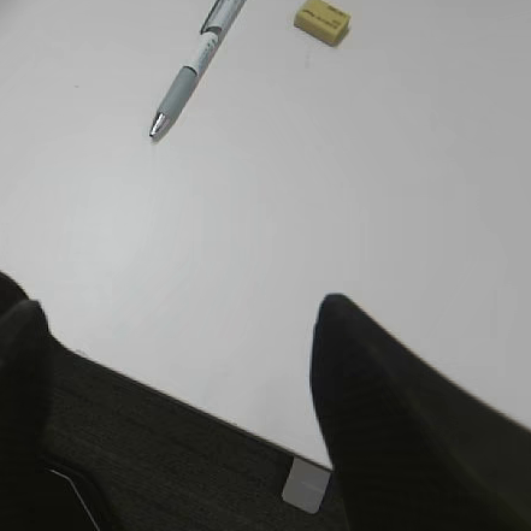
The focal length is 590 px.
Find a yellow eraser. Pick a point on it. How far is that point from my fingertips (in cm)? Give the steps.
Where the fingertips would meet: at (185, 343), depth ≈ 12.1 cm
Yellow eraser: at (318, 18), depth ≈ 39.5 cm
Forward = object depth - fingertip depth = 39.5 - 12.1 = 27.4 cm
Right of the fingertips ≈ 8.6 cm
Down from the fingertips ≈ -15.9 cm
Total distance = √(forward² + right² + down²) = √(27.4² + 8.6² + (-15.9)²) = 32.8 cm
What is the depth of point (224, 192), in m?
0.35
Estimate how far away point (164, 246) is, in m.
0.34
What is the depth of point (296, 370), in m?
0.31
